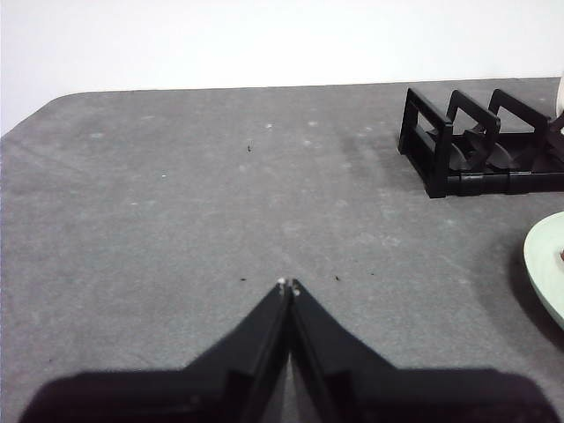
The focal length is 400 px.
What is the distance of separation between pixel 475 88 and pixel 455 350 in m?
0.621

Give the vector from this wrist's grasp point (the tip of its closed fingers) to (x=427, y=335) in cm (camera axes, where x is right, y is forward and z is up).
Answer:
(9.3, 13.5, -5.5)

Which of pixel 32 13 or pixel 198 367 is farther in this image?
pixel 32 13

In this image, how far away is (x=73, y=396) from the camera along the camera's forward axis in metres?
0.053

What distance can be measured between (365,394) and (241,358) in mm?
36

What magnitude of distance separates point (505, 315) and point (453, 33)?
2.107 ft

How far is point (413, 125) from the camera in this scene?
0.467 m

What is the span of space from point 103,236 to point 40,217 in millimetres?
81

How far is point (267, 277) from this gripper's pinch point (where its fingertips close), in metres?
0.187

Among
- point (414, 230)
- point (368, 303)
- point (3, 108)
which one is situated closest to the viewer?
point (368, 303)

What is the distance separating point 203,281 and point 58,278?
11.5cm

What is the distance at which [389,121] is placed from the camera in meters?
0.599

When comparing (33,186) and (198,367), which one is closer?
(198,367)

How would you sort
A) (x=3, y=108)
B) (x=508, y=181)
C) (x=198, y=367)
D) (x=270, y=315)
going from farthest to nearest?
(x=3, y=108) > (x=508, y=181) > (x=270, y=315) > (x=198, y=367)

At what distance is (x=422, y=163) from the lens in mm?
436

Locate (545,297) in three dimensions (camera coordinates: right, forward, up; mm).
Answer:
(159, 249, -53)

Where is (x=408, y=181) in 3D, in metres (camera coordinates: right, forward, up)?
(0.133, 0.444, 0.034)

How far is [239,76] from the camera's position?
2.471ft

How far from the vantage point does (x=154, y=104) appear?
2.224 feet

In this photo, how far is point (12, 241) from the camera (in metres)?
0.360

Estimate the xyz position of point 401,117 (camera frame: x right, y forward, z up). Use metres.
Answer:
(0.171, 0.608, 0.143)

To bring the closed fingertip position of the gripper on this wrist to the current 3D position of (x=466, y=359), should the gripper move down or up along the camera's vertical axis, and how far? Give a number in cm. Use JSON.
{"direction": "down", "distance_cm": 6.5}

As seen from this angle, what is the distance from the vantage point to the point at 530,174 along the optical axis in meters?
0.414

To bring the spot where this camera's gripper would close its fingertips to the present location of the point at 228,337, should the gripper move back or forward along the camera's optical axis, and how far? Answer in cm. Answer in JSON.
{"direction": "back", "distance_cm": 4.1}

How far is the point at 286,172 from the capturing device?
46.6cm

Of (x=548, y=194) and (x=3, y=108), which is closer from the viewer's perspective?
(x=548, y=194)

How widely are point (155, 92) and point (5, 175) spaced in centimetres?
32.6
